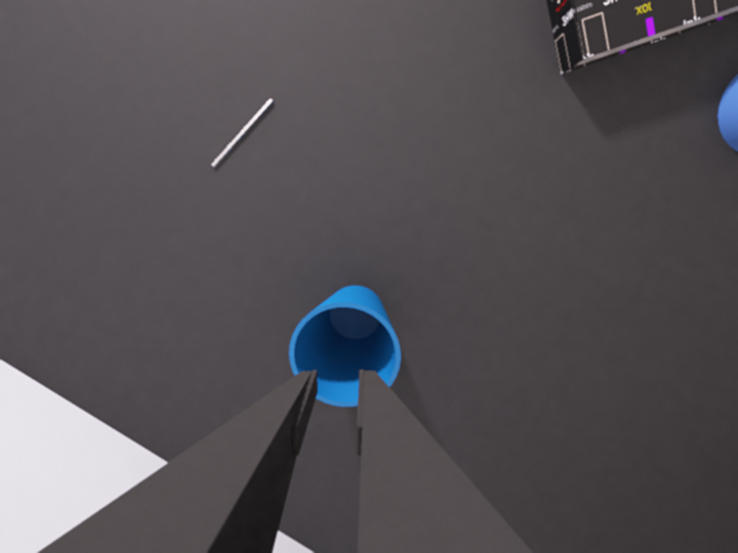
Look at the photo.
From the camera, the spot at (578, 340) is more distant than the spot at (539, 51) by 43mm.
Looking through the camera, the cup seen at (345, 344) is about 301mm away.
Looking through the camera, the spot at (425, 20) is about 265mm away.
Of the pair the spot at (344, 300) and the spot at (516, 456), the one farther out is the spot at (516, 456).
